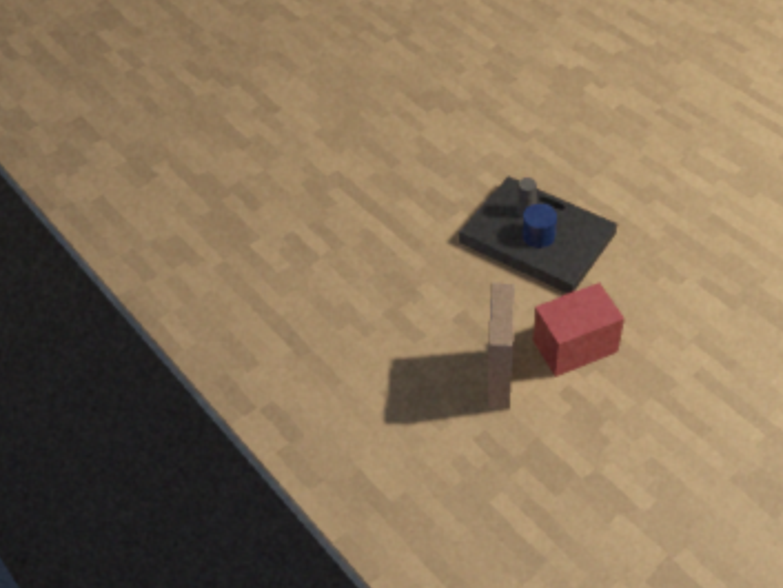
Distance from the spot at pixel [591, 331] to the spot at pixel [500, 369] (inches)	3.1
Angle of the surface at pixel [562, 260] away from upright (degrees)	90
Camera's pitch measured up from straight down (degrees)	39
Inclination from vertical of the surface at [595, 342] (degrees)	1
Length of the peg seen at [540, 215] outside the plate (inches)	1.0
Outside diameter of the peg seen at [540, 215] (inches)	1.1
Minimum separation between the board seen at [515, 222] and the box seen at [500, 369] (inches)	2.9
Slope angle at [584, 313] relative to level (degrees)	0
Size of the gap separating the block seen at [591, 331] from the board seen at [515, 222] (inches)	1.1
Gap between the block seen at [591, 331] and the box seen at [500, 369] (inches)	0.8
